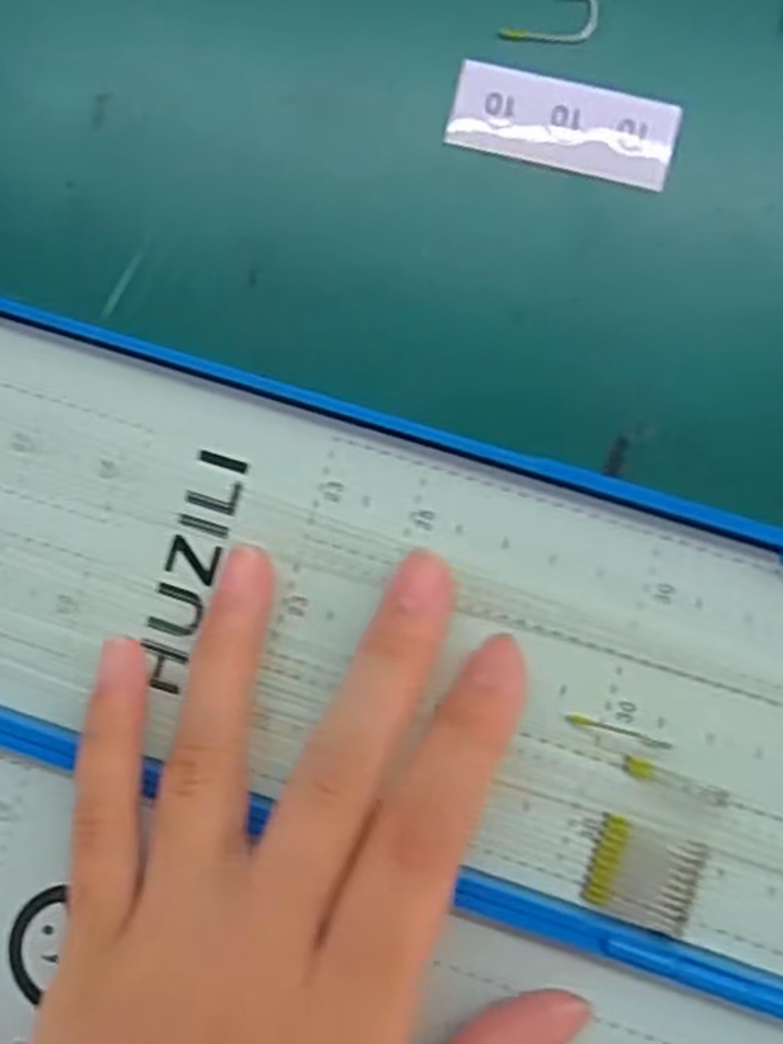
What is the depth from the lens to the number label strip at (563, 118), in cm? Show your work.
Opposite edges: (453, 99), (674, 150)
Real size across the line of sight ~ 4.8 cm
Size in pixels = sqrt((674 - 453)**2 + (150 - 99)**2) = 227 px
Focal length ~ 970 px
Depth = focal length * real size / size in pixels = 970 * 4.8 / 227 = 20.5 cm
